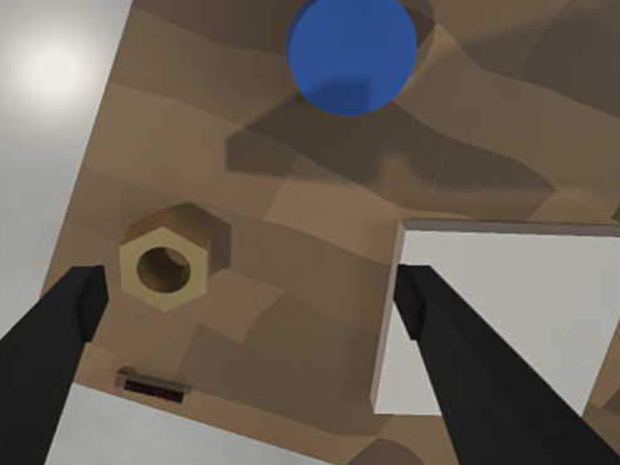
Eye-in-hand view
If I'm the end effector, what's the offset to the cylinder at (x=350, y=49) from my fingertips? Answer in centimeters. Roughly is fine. 3 cm to the right, 5 cm up and 5 cm forward in the hand's frame.
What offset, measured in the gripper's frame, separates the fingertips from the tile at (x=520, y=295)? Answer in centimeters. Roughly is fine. Approximately 11 cm to the right, 5 cm down and 6 cm forward.
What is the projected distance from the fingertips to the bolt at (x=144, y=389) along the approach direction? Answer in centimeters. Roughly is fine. About 6 cm, forward only.
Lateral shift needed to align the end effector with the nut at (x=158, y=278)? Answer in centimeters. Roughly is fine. Close to 4 cm to the left.
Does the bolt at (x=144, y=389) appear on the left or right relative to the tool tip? I'm going with left.
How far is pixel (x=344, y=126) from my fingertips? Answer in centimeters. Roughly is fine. 8 cm away.
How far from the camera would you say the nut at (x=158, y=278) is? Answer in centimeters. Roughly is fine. I'd say 19 cm.
